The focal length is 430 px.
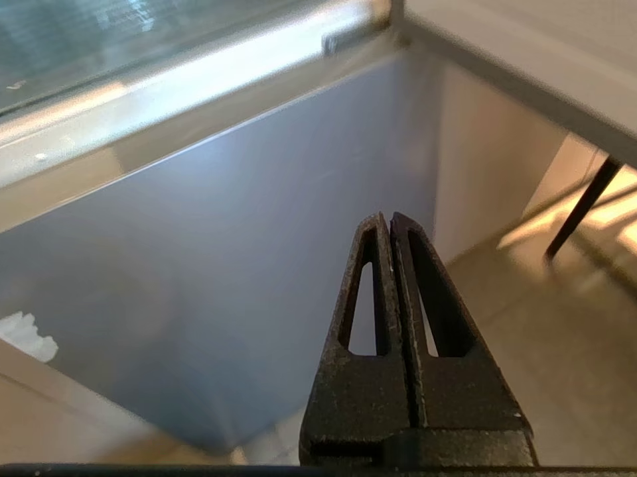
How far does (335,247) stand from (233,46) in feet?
1.05

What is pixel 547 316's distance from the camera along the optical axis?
1.03m

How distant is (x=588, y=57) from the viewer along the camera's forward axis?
0.978ft

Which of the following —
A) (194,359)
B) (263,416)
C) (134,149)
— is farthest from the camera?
(263,416)

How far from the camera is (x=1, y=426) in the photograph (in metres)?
0.71

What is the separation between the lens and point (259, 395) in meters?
0.89

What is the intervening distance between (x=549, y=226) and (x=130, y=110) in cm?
111.4

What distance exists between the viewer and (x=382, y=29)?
52.9 cm

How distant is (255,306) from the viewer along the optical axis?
0.67 meters

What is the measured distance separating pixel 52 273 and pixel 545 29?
51.5cm

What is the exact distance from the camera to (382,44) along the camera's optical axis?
0.51 meters

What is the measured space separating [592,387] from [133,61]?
107.0 centimetres

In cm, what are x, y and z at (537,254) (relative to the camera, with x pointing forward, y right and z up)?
(113.6, 60.0, -4.2)

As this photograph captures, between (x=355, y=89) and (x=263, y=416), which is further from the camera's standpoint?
(x=263, y=416)

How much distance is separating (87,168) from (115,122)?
0.06 metres

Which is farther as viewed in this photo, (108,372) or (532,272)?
(532,272)

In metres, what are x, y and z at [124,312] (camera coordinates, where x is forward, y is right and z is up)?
(0.550, -0.239, -0.091)

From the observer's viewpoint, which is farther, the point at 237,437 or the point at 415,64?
the point at 237,437

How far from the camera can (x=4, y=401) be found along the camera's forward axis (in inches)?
26.78

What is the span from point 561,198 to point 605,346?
0.43 metres

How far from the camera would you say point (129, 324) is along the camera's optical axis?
0.57 m

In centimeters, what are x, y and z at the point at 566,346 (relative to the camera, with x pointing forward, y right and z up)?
(98.6, 59.4, -25.9)

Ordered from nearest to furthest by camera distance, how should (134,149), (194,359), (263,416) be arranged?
1. (134,149)
2. (194,359)
3. (263,416)
